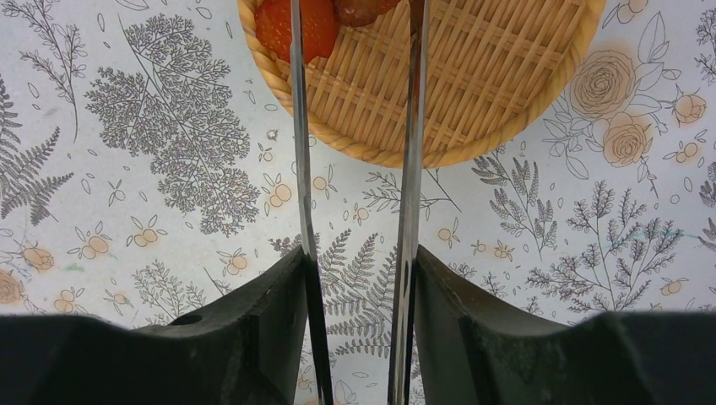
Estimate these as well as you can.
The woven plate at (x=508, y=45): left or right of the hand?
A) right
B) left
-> A)
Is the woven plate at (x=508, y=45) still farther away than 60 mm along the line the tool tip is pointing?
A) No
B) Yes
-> B)
